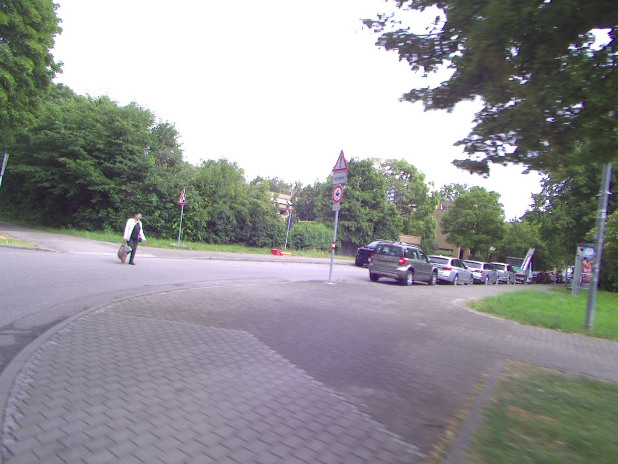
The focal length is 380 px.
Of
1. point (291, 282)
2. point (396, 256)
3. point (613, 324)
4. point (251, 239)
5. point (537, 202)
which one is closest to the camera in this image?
point (613, 324)

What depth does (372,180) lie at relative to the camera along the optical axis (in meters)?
38.7

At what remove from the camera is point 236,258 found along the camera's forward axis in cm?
1843

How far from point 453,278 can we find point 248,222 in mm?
13480

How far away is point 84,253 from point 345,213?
25.8 m

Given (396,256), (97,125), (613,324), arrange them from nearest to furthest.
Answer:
(613,324) → (396,256) → (97,125)

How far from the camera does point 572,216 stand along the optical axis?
120 feet

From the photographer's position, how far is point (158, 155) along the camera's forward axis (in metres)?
22.2

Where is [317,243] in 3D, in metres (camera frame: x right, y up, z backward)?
(0.72, -0.91, -32.60)

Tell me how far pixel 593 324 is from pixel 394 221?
3428 centimetres

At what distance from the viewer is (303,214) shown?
240ft

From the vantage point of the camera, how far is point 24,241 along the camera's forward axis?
1428 cm

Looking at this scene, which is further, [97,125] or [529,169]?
[97,125]

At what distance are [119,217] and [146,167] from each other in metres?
3.16

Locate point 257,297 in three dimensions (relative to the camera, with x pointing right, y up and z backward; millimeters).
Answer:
(-1182, -1457, -8755)

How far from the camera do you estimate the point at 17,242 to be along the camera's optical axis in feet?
45.2

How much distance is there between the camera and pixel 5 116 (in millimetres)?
14493

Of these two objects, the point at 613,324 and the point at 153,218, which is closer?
the point at 613,324

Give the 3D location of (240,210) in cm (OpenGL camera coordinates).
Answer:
(-448, 134, -2476)

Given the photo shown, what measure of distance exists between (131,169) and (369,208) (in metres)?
23.2

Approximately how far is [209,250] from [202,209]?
328cm

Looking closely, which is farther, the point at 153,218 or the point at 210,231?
the point at 210,231

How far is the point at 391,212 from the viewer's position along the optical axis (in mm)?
38304
